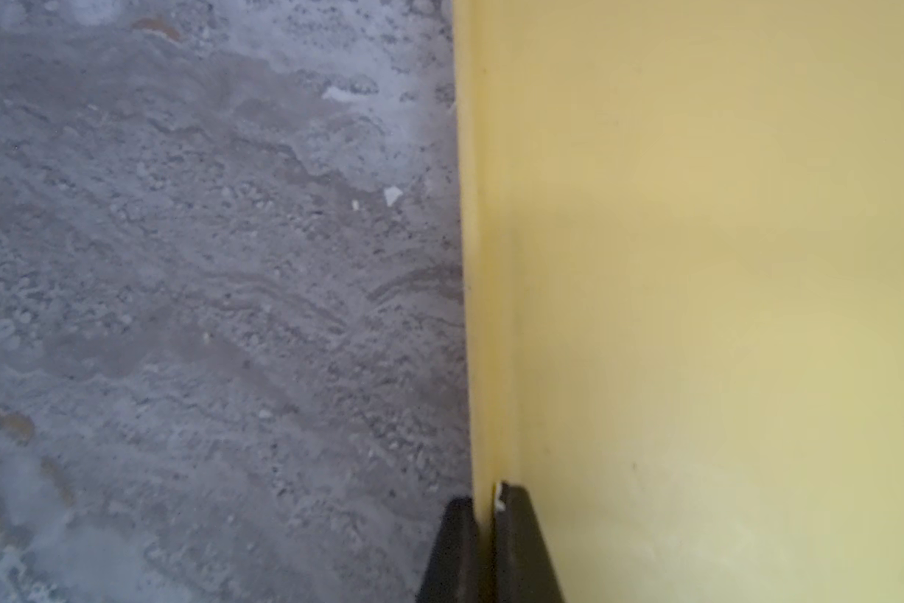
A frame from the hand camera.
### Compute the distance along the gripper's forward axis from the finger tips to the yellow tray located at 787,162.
2.6 cm more.

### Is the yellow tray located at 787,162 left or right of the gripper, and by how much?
Approximately 5.6 cm right.

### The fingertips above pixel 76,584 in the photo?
Yes.

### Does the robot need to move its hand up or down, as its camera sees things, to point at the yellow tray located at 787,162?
Up, as the camera sees it.

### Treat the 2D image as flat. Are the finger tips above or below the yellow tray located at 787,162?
In the 2D image, the finger tips are below the yellow tray located at 787,162.

